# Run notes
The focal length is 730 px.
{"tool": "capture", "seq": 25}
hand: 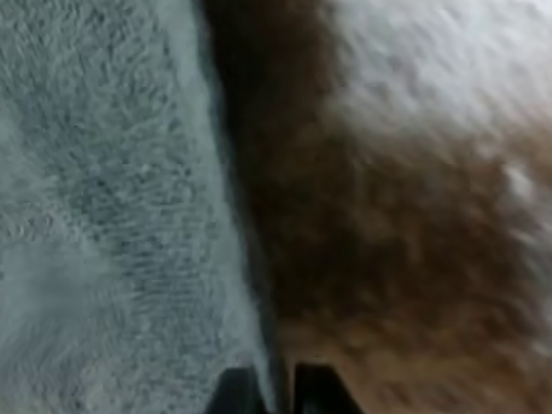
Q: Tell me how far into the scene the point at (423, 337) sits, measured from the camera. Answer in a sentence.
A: From the viewpoint of this photo, the point at (423, 337) is 12.2 cm away.
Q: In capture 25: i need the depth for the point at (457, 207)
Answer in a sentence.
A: From the lens, the point at (457, 207) is about 11.0 cm away.
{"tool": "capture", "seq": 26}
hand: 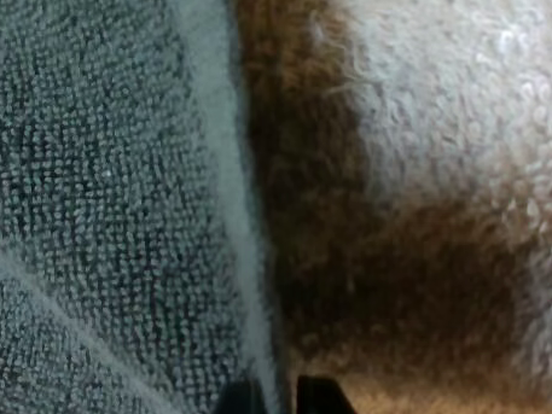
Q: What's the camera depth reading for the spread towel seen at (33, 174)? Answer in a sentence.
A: Relative to the camera, the spread towel seen at (33, 174) sits at a depth of 14.3 cm.
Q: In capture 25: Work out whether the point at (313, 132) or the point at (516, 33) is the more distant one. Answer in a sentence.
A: Looking at the point at (313, 132) and the point at (516, 33), the one further back is the point at (313, 132).
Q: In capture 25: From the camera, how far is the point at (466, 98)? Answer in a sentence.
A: Measured from the camera, the point at (466, 98) is 10.2 cm away.
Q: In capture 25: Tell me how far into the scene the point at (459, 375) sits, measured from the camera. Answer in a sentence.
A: The point at (459, 375) has a depth from the camera of 12.0 cm.
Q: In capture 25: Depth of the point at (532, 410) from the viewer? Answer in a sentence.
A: The depth of the point at (532, 410) is 11.4 cm.
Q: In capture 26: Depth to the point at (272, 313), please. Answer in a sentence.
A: From the look of it, the point at (272, 313) is 12.8 cm from the camera.
